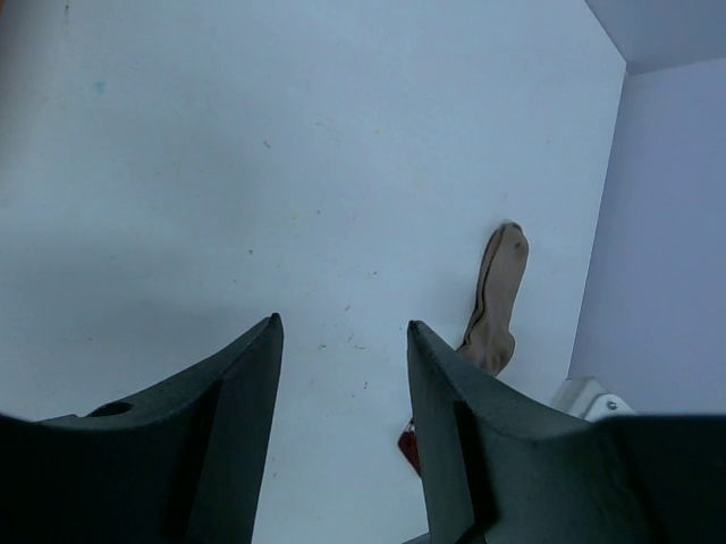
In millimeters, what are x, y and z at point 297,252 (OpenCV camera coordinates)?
(-48, -17, 335)

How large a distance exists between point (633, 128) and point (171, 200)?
2.500ft

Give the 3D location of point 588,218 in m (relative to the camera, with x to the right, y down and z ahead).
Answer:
(0.351, -0.088, 0.684)

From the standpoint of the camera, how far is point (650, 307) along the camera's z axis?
0.680 metres

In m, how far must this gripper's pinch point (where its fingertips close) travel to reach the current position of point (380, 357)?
0.271

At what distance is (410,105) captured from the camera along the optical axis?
39.4cm

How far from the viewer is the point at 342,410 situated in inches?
15.36

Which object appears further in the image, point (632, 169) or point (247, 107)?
point (632, 169)

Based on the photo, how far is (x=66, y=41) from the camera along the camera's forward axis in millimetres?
224

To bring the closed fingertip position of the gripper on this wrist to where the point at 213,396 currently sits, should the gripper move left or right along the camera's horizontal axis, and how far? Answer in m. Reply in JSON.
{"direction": "left", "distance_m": 0.022}

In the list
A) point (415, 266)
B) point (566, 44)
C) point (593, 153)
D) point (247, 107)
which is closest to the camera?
point (247, 107)

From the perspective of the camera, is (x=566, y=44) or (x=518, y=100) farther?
(x=566, y=44)

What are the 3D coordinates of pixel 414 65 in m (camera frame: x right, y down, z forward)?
(0.047, -0.185, 0.390)

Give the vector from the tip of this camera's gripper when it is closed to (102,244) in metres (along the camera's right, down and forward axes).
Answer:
(-0.140, -0.035, 0.098)

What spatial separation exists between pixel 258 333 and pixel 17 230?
0.178 metres

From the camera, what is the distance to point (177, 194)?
27.1cm

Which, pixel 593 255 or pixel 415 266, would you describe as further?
pixel 593 255

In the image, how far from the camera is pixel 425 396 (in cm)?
10.7

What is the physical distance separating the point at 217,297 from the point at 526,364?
46.8 cm

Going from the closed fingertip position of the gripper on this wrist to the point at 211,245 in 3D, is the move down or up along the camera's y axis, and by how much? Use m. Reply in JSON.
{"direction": "up", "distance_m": 0.037}

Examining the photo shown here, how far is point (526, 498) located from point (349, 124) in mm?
336

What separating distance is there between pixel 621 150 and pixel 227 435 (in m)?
0.839

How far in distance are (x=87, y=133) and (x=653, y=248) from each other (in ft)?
2.484

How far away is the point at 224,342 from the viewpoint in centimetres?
30.6

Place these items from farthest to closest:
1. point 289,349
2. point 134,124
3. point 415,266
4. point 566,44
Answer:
point 566,44 → point 415,266 → point 289,349 → point 134,124

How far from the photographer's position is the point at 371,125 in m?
0.366

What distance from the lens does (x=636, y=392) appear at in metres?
0.677
